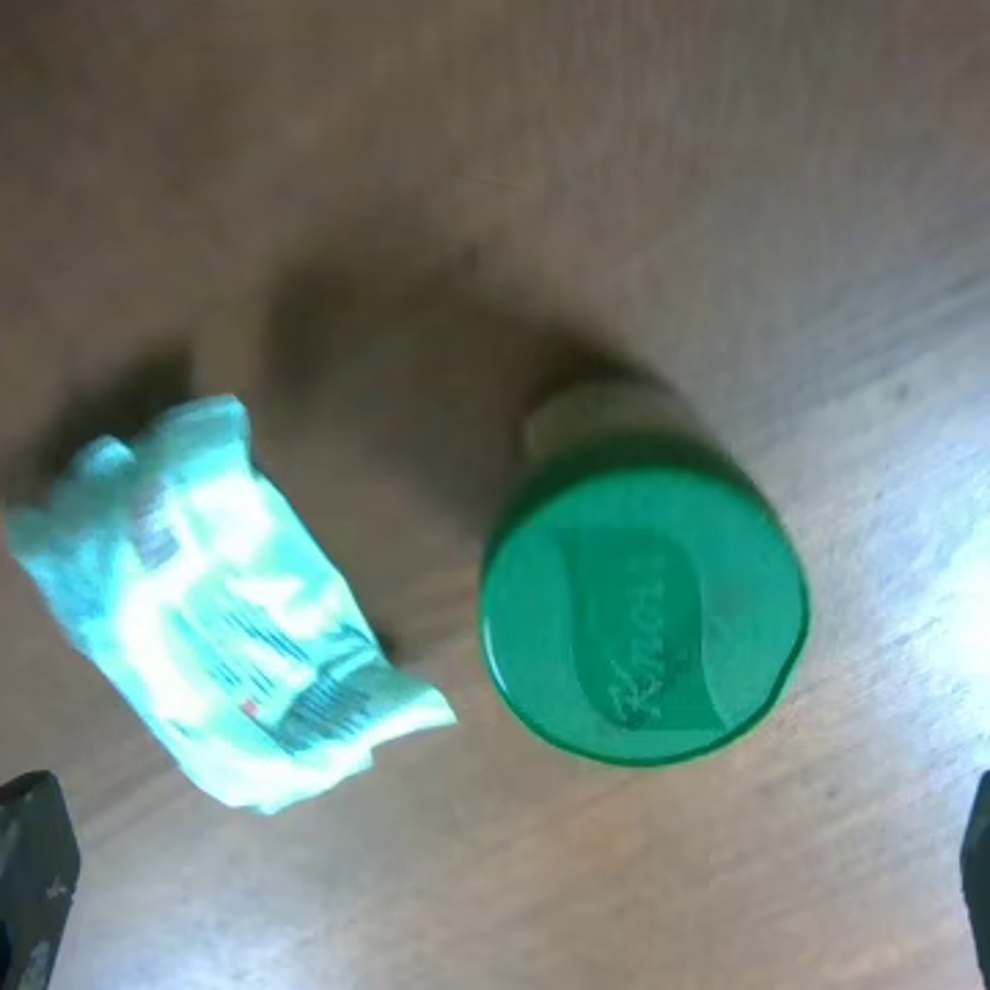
Operator: Need depth of the light green packet from the camera. Give it in centimeters.
Robot: 23.0 cm.
Operator: Would the light green packet make it through a 3 cm-wide passage? Reply YES or NO.
Robot: NO.
Operator: What is the real-world size of the light green packet at its longest in centimeters?
Robot: 11.4 cm.
